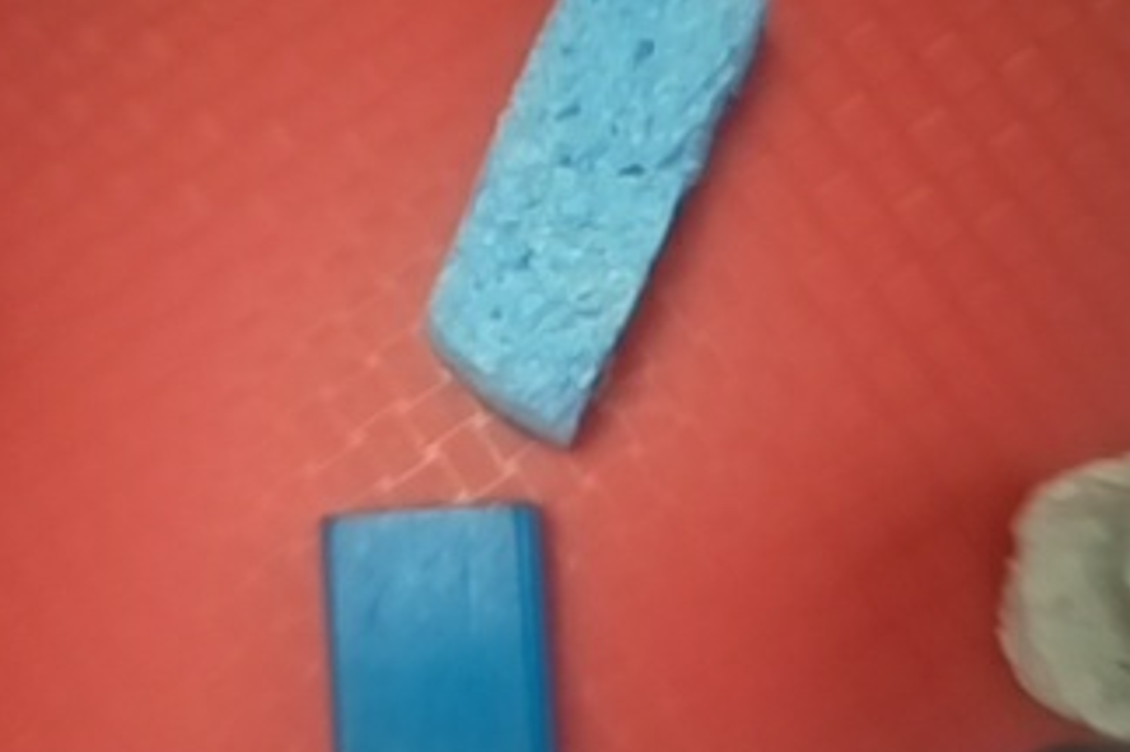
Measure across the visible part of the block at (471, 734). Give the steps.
Physical size ≈ 3.1 cm
Edges: (333, 742), (553, 730)
Size in the image = √((553 − 333)² + (742 − 730)²) = 220 px
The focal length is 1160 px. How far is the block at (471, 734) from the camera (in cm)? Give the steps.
Distance = focal length × physical size ÷ size in the image = 1160 × 3.1 ÷ 220 = 16.3 cm
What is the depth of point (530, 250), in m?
0.151
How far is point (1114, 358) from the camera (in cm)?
16.5
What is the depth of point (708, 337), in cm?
17.0
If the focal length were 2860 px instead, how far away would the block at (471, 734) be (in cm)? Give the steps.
Distance = focal length × physical size ÷ size in the image = 2860 × 3.1 ÷ 220 = 40.3 cm
